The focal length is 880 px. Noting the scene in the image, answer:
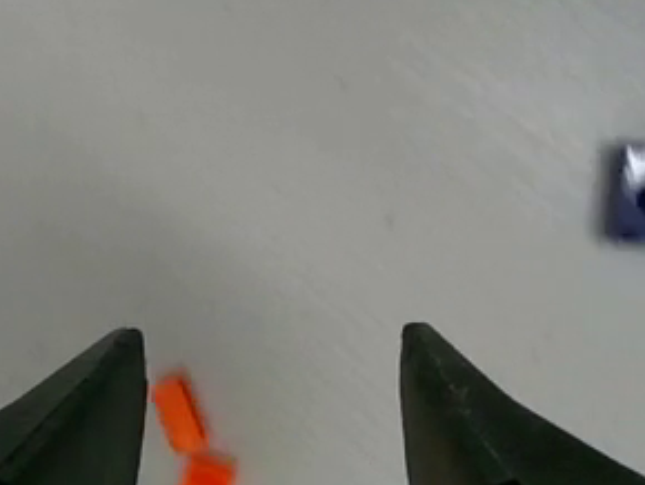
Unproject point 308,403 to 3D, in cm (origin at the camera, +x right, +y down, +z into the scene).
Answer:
(-0.5, 5.3, 29.2)

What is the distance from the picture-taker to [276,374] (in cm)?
29.1

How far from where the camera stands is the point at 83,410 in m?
0.105

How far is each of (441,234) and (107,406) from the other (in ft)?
0.597

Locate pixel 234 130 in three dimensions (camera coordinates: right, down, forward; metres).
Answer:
(-0.029, -0.036, 0.284)

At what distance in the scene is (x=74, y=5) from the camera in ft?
0.927

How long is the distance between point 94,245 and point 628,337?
17.7 cm

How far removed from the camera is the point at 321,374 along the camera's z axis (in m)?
0.291

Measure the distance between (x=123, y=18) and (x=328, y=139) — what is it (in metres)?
0.077

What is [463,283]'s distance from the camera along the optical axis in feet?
0.938

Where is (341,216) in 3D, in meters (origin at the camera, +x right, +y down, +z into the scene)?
(0.006, -0.008, 0.286)

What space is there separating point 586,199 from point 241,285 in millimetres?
114

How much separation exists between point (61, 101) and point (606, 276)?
0.609 ft

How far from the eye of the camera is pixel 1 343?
29.4 centimetres

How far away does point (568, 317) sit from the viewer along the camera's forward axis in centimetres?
28.6

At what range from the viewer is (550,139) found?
0.920ft

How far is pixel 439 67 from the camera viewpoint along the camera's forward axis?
280 mm

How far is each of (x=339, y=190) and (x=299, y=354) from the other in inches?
2.19
